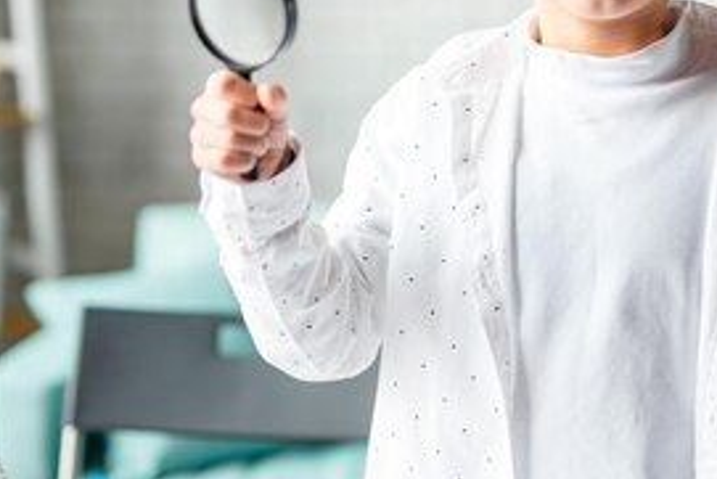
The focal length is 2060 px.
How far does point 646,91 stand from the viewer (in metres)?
1.80

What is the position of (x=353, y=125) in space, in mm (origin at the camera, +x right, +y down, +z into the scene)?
(-12, -260, 4695)

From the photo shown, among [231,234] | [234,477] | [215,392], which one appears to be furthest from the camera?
[234,477]

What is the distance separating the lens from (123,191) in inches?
196

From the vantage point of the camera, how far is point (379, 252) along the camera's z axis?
189cm

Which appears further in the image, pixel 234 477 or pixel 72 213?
pixel 72 213

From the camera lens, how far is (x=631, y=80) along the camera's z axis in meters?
1.80

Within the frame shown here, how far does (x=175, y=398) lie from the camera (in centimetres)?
255

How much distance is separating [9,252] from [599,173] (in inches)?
124

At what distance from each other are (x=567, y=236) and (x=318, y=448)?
1774 mm

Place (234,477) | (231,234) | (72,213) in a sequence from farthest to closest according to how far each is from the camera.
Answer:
1. (72,213)
2. (234,477)
3. (231,234)

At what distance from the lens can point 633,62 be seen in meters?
1.79

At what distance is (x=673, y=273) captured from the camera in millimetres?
1753

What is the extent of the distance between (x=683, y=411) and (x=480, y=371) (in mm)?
179

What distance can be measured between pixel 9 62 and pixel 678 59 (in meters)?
2.88

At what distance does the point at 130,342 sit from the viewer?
8.36 feet

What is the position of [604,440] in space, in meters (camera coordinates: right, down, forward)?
(0.21, 0.17, 1.75)

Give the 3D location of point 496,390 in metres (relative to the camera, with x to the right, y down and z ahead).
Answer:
(0.12, 0.13, 1.78)

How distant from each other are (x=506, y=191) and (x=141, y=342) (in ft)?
2.80

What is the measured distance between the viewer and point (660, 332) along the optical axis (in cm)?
176

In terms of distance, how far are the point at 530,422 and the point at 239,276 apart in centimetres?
29

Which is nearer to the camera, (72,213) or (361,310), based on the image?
(361,310)

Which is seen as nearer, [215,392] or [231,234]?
[231,234]
